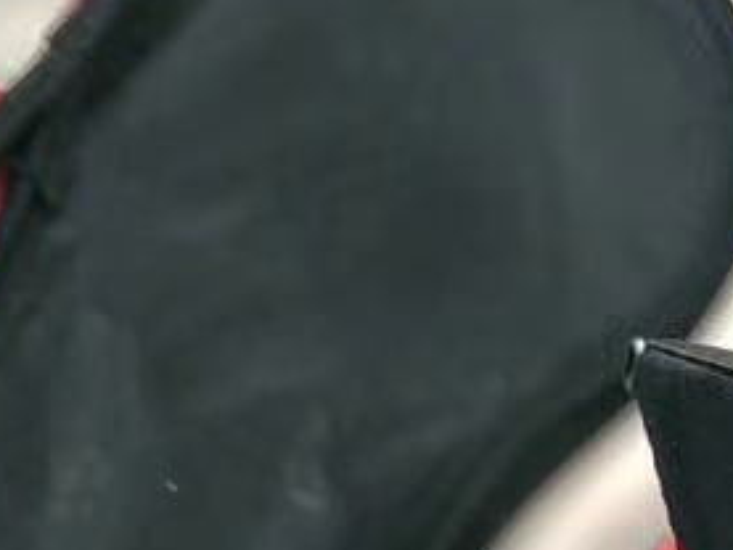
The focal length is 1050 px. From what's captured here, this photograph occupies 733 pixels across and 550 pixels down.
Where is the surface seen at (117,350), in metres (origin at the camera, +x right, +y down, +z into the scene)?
(-0.055, 0.017, 0.227)

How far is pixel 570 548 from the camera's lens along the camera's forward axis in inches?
9.05

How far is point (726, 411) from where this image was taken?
9.4cm

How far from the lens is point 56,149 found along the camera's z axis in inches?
9.60

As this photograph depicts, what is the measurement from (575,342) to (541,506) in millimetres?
38

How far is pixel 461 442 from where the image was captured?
233 mm

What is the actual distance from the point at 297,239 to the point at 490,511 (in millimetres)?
74

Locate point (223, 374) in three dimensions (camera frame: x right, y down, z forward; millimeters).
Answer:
(-32, 22, 229)

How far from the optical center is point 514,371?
243 millimetres

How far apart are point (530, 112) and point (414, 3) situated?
4.2cm

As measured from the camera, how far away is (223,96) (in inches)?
10.27

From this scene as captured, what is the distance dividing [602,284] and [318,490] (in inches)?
3.28

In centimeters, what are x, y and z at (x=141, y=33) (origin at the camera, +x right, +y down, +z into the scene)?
(-5.8, -6.2, 26.3)

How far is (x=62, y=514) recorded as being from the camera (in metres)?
0.209

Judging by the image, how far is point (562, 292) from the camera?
253 millimetres

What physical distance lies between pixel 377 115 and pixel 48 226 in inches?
3.38

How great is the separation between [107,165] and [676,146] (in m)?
0.139

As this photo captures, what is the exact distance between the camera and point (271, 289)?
240 mm
